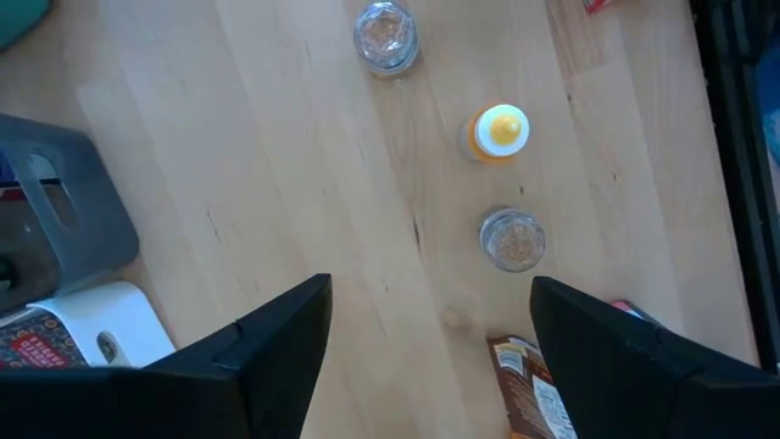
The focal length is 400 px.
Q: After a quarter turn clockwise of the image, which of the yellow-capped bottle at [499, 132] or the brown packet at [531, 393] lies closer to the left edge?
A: The brown packet
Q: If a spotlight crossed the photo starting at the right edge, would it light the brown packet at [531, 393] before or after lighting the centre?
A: Before
